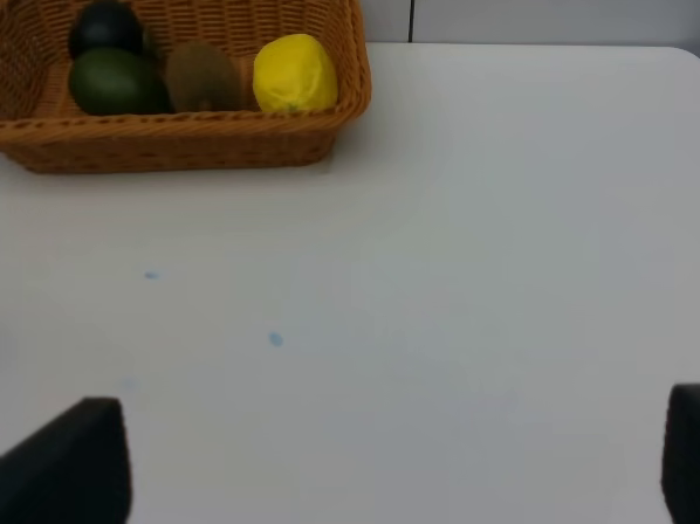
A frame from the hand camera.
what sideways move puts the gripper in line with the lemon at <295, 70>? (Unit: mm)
Roughly 54 mm left.
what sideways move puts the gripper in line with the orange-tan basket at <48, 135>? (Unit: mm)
Roughly 194 mm left.
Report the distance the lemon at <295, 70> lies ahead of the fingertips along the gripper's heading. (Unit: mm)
375 mm or so.
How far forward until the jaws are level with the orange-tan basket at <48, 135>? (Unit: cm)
About 31.4 cm.
